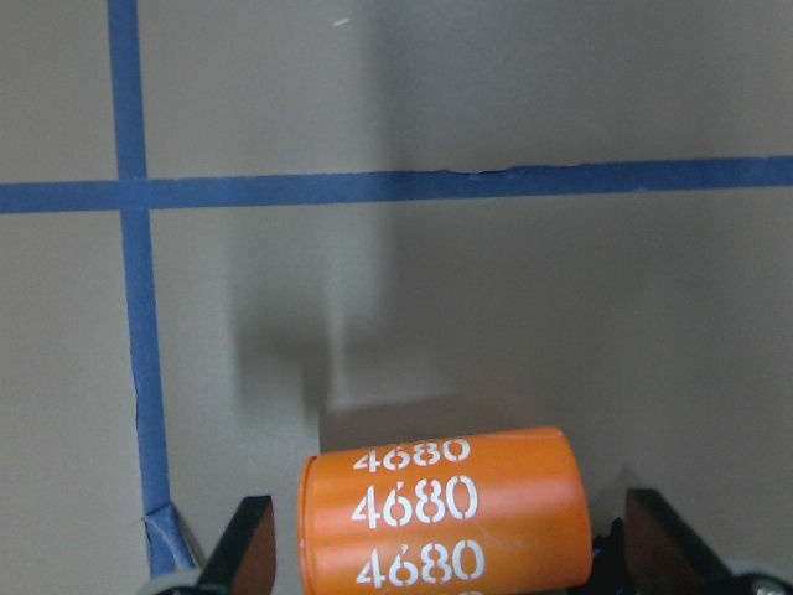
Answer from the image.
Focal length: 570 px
The sideways correction needed to align the end effector with the orange cylinder is 0.4 cm right.
